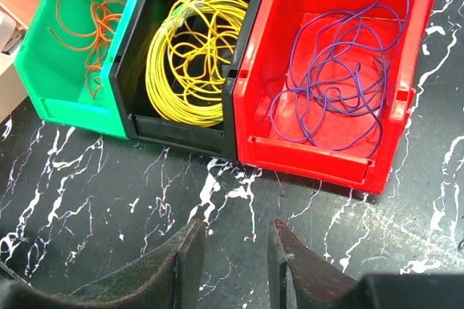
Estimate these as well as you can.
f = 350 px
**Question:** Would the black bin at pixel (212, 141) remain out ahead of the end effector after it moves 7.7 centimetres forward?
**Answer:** yes

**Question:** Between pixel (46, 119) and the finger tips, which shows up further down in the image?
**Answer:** the finger tips

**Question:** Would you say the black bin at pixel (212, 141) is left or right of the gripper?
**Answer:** left

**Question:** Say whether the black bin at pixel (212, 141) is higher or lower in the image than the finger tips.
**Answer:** higher

